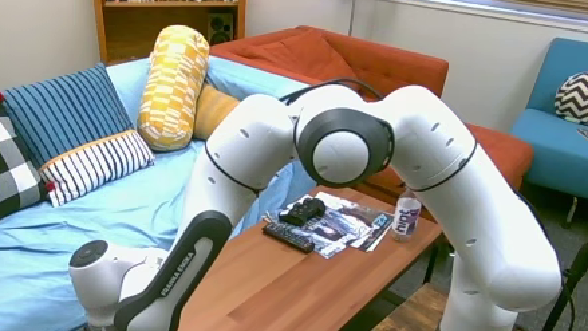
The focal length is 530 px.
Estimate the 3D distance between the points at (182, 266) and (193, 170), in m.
0.142
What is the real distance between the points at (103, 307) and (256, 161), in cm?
35.8
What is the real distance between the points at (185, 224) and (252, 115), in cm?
18.1
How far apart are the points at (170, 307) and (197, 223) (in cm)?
14.0
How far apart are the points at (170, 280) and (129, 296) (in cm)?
8.2
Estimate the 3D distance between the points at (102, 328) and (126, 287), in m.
0.112
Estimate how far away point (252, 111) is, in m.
0.729
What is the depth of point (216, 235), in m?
0.759
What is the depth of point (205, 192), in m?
0.760
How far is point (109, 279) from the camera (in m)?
0.859
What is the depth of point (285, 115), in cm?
73.2
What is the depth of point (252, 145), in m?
0.733
